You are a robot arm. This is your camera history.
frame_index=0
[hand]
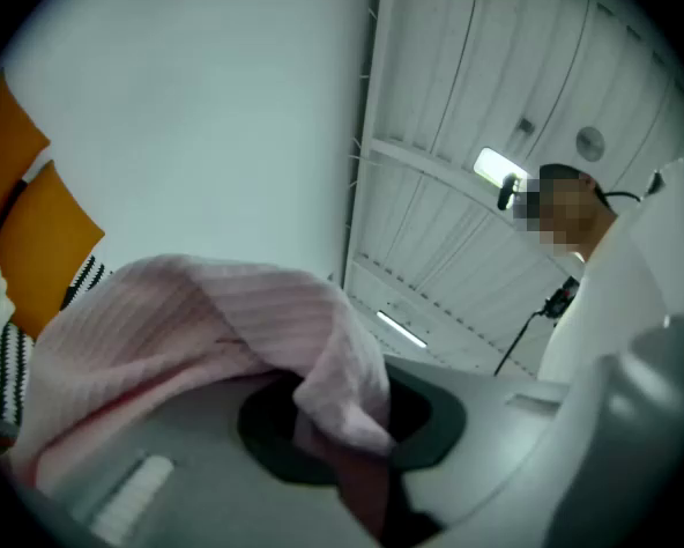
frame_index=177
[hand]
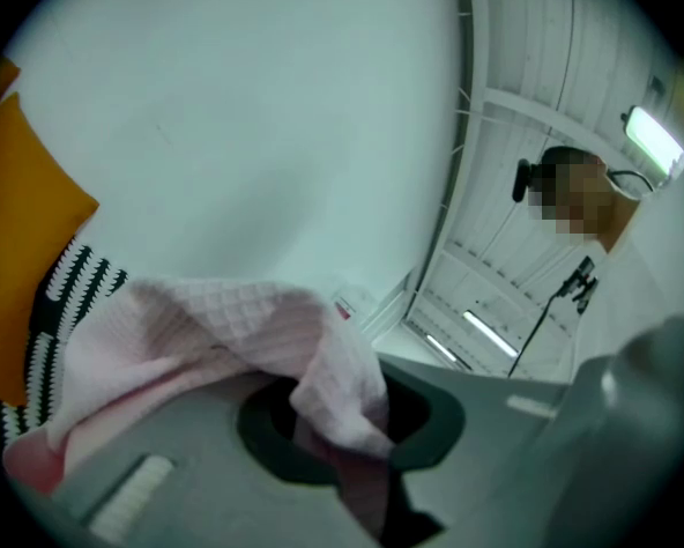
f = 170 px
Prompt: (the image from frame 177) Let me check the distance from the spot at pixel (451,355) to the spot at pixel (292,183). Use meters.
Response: Somewhere around 6.68 meters.

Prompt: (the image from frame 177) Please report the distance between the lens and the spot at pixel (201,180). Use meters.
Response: Its depth is about 0.38 meters.

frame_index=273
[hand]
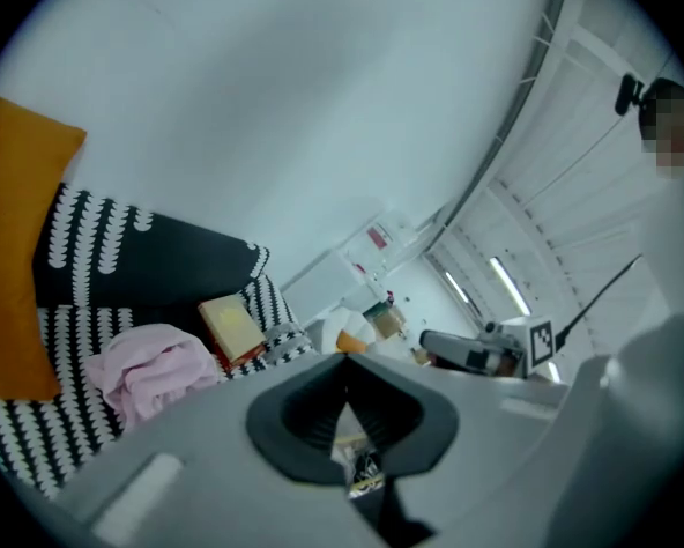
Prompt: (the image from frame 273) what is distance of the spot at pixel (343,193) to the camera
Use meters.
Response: Roughly 0.80 meters from the viewpoint.

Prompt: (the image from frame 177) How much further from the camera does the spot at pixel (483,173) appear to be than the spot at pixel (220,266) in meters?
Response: 0.72 meters farther.

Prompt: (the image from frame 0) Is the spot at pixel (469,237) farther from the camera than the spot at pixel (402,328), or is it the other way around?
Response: The spot at pixel (402,328) is more distant.

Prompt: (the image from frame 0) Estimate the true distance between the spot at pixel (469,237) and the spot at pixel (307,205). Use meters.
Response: Around 1.73 meters, point to point.

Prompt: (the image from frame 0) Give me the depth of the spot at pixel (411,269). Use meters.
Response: That's 2.60 meters.

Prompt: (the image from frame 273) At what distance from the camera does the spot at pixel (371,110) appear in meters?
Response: Depth: 0.47 meters.

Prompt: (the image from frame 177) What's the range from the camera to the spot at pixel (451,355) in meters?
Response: 5.08 meters, roughly.

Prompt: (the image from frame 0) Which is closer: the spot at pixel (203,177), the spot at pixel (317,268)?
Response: That would be the spot at pixel (203,177).

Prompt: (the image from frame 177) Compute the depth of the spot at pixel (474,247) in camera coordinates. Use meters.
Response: Maybe 2.08 meters.

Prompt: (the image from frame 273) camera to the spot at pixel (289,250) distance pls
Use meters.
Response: 0.92 meters, roughly.

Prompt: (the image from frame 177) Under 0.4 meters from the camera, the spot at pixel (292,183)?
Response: No.

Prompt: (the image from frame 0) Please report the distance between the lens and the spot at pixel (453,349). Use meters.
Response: Maybe 3.30 meters.

